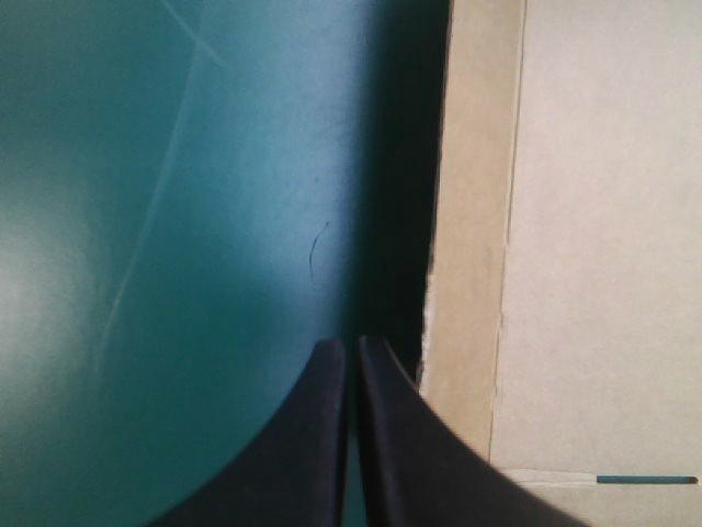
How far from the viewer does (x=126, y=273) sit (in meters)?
0.23

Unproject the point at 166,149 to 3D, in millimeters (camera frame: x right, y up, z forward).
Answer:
(-77, 37, 232)

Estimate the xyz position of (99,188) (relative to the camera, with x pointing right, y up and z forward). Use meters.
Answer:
(-0.102, 0.020, 0.226)

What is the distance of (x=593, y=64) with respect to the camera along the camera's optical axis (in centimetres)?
28.1

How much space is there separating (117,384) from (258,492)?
0.603ft

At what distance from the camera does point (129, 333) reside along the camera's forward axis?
0.23m

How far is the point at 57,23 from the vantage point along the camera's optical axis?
8.82 inches

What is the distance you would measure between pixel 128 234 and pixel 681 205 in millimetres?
274

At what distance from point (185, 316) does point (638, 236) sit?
22.7cm

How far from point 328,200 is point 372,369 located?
153mm

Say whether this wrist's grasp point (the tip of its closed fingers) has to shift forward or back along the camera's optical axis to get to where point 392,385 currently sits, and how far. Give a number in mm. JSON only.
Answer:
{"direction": "back", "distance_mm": 27}

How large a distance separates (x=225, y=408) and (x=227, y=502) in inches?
7.13

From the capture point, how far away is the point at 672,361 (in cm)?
28.3

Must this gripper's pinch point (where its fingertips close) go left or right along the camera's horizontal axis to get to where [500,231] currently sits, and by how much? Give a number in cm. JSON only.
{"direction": "right", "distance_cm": 7.3}

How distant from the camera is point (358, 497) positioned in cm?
23.0

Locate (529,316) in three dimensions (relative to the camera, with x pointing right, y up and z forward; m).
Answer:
(0.089, -0.039, 0.266)

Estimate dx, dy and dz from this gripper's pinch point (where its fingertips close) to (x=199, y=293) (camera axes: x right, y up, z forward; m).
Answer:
(-0.065, 0.007, 0.114)

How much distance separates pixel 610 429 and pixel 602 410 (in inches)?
0.43

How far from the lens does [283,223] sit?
0.794 feet

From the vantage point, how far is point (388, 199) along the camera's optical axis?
253 mm

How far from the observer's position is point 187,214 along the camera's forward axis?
0.23 metres

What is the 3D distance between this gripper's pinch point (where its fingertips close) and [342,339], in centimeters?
12.7
